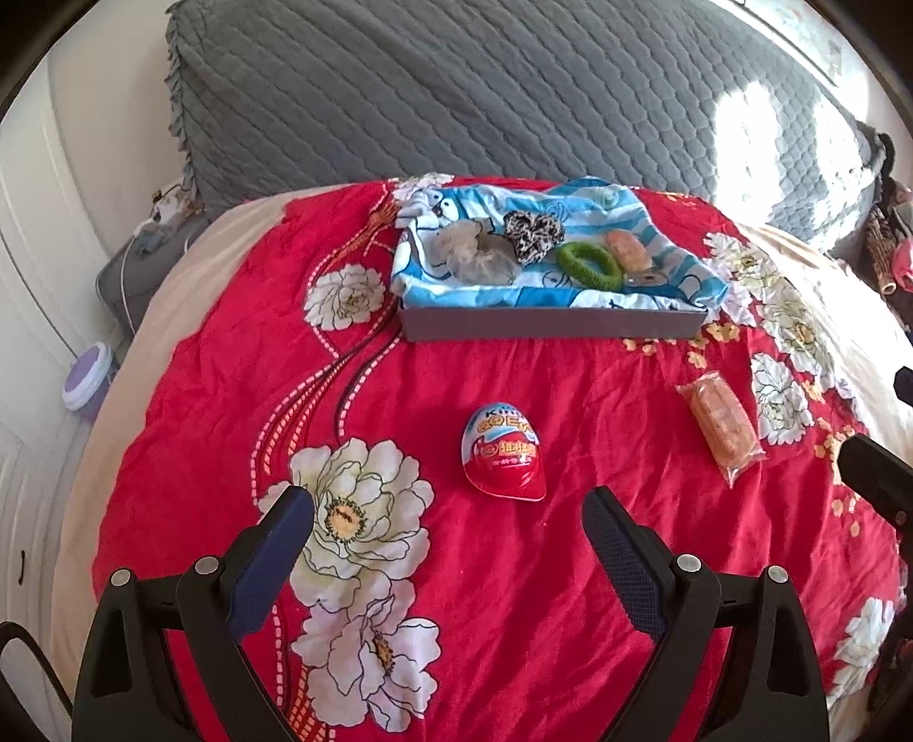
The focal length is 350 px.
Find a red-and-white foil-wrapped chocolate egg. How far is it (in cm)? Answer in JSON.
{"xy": [503, 454], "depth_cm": 21.4}
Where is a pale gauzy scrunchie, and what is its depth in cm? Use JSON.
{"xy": [473, 254], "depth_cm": 34.5}
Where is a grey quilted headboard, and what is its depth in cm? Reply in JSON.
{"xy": [456, 92], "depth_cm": 47.0}
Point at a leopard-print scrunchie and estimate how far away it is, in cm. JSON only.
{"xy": [534, 233], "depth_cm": 36.3}
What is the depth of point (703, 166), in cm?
52.2
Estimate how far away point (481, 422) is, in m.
0.232
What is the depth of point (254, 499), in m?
0.222
